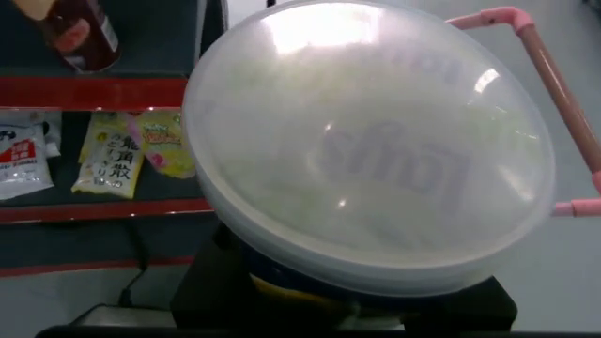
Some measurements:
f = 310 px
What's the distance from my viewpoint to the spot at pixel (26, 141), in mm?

682 millimetres

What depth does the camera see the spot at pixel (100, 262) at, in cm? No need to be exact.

101 centimetres

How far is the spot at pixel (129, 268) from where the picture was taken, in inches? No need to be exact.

41 inches

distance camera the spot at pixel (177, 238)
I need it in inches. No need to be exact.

42 inches

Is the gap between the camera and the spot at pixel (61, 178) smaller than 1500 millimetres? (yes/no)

yes

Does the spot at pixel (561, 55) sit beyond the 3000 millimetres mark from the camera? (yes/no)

no

